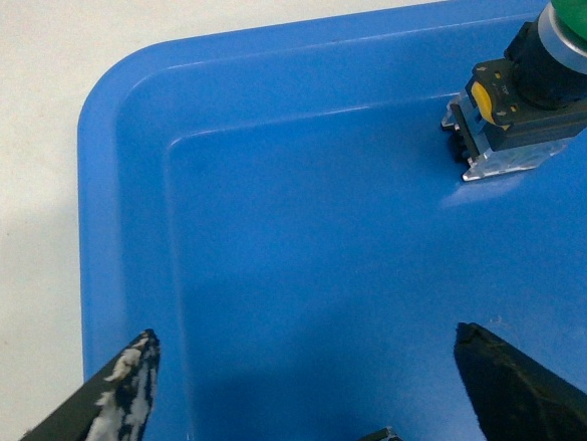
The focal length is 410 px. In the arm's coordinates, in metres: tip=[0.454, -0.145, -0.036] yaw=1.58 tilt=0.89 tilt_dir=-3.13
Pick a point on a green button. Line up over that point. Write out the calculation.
Green button: at (531, 75)
Where the gripper would land: (303, 362)
Offset right in the picture ≈ 0.072 m
Offset up in the picture ≈ 0.078 m
Picture right, in the arm's axes = (cos(yaw), sin(yaw)) = (cos(1.58), sin(1.58)) = (-0.009, 1.000)
Picture up, in the arm's axes = (-sin(yaw), cos(yaw)) = (-1.000, -0.009)
Move = offset right × picture right + offset up × picture up = 0.072 × (-0.009, 1.000) + 0.078 × (-1.000, -0.009) = (-0.079, 0.071) m
New position = tip + move = (0.454, -0.145) + (-0.079, 0.071) = (0.375, -0.074) m
Distance to move = √((-0.079)² + 0.071²) = 0.106 m
Lined up already (within 0.02 m)? 0.106 ≥ 0.02, so no
